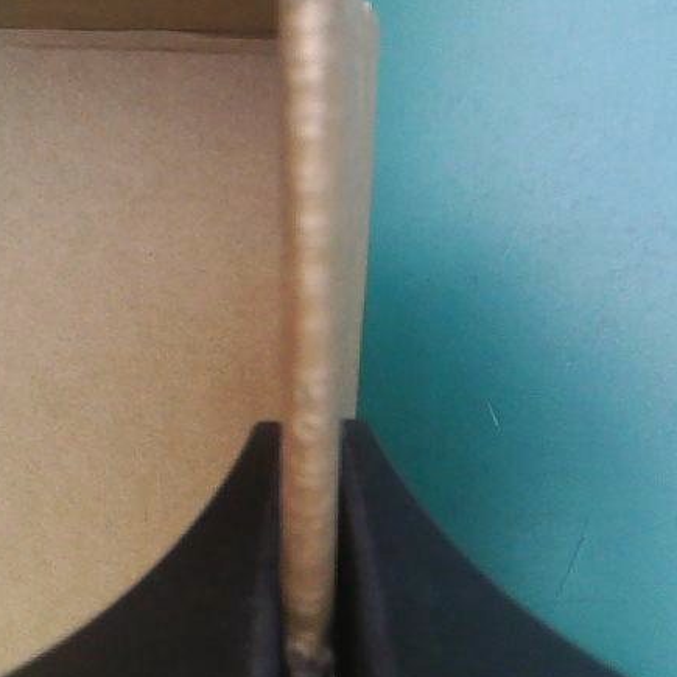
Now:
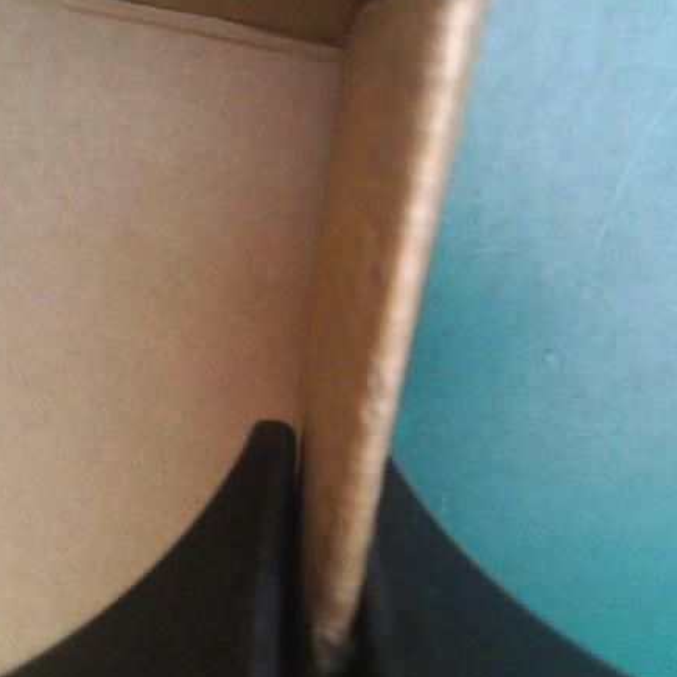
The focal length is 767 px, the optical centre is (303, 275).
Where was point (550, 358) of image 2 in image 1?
hidden
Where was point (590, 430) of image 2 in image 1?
hidden
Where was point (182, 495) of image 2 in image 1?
hidden
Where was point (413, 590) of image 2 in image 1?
on the gripper
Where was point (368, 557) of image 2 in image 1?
on the gripper
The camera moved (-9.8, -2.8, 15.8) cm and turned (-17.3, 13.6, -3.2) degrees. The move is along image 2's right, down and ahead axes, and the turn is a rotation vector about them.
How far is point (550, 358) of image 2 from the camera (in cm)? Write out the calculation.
Same point in image 1: hidden, so can't triangulate
Depth ≈ 17.0 cm
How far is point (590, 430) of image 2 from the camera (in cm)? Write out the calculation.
Same point in image 1: hidden, so can't triangulate
Depth ≈ 17.3 cm
